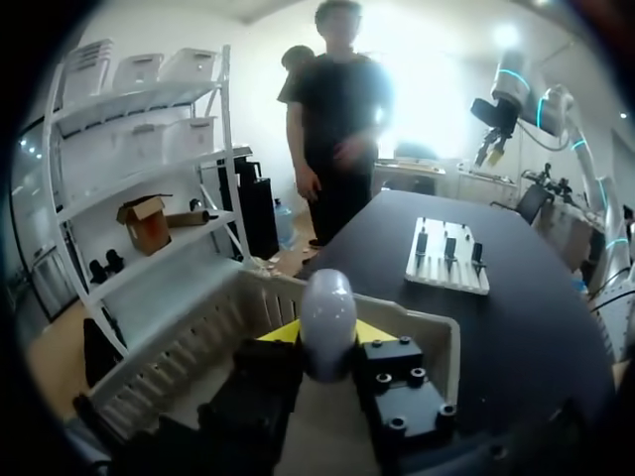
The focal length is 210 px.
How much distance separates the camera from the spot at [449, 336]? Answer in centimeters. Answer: 13.6 cm.
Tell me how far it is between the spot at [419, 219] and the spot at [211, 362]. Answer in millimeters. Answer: 572 mm.
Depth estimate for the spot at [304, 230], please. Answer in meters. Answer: 2.368 m.
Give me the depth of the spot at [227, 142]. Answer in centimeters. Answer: 106.7 cm.
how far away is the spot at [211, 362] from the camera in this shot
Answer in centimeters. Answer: 18.5 cm.
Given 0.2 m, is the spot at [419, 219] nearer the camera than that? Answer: No.
